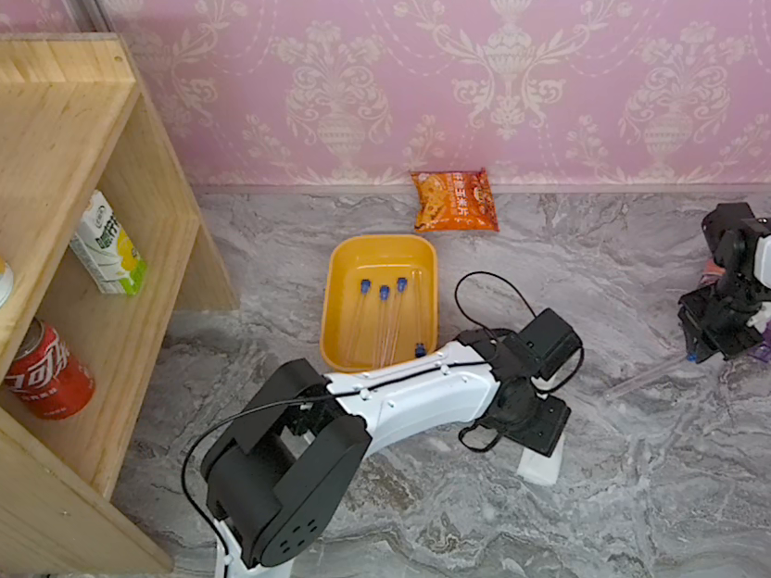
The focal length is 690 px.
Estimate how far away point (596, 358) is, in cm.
101.3
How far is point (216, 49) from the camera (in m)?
1.044
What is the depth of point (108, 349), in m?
0.782
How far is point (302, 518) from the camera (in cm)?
49.2
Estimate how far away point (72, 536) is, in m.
0.725
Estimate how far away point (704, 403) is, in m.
0.967
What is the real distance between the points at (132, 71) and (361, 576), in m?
0.631
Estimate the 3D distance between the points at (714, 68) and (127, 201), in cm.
86.7
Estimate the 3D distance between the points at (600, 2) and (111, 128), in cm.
66.4
